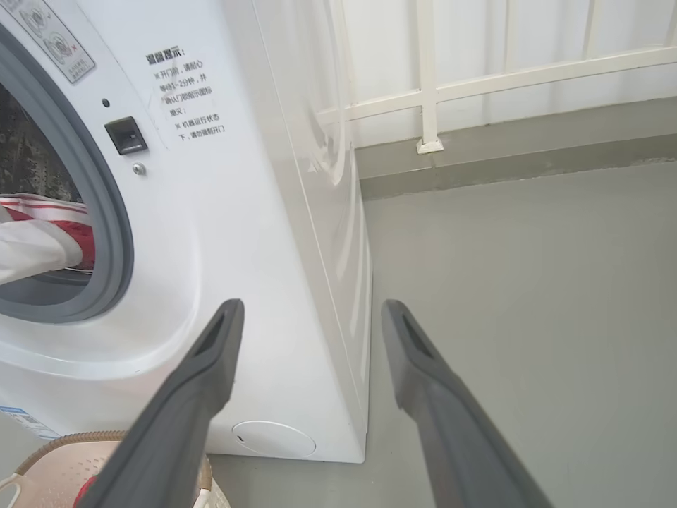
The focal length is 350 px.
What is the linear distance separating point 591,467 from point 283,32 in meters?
0.546

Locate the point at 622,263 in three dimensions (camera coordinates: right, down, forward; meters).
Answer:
(0.503, 0.017, 0.649)

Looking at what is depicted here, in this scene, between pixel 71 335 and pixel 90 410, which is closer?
pixel 71 335

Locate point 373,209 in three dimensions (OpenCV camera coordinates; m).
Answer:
(0.097, -0.124, 0.972)

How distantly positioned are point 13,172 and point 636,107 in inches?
55.01

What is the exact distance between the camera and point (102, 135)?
0.690 feet

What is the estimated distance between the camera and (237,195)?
0.207 m

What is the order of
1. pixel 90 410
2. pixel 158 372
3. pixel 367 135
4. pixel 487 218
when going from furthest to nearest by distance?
pixel 367 135 > pixel 487 218 > pixel 90 410 > pixel 158 372

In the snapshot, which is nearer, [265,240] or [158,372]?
[265,240]

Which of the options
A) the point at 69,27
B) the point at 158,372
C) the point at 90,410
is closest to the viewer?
the point at 69,27

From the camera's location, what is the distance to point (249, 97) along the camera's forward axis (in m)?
0.176

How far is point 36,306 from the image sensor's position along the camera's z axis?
0.336 m

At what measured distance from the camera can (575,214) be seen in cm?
77.7

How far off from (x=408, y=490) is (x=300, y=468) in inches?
5.55

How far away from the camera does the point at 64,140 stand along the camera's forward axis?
8.25 inches

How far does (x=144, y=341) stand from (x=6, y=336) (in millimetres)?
200

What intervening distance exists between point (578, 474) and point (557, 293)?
11.94 inches

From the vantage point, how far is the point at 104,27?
0.511 ft

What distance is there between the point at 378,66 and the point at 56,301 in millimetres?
850

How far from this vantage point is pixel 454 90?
34.93 inches

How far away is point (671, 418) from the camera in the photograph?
435 millimetres

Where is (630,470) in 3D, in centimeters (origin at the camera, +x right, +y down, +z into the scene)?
(32.9, 24.3, 40.2)

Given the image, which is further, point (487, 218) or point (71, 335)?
point (487, 218)
